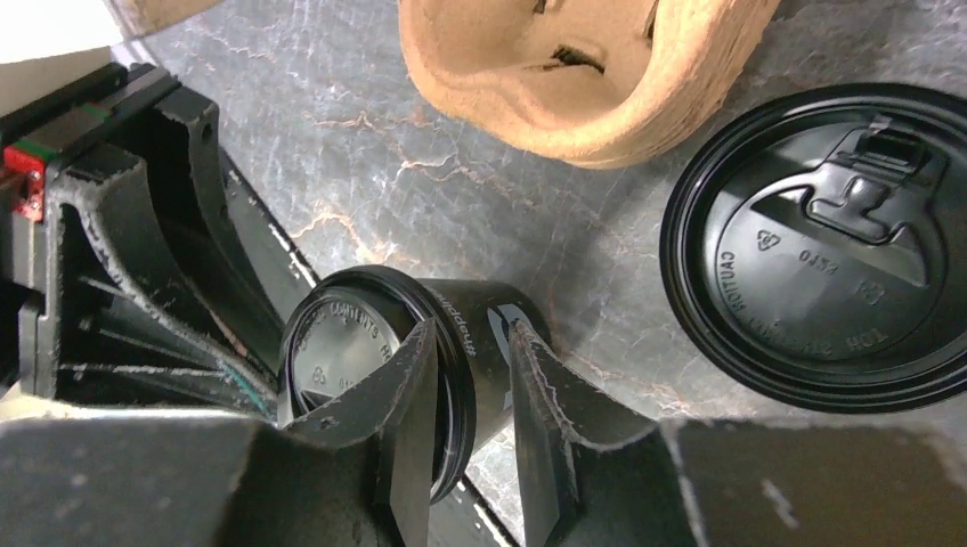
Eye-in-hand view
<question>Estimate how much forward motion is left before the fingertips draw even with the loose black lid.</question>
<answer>19 millimeters</answer>
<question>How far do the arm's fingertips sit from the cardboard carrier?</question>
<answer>96 millimeters</answer>
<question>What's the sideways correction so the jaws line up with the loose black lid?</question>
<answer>right: 105 millimeters</answer>
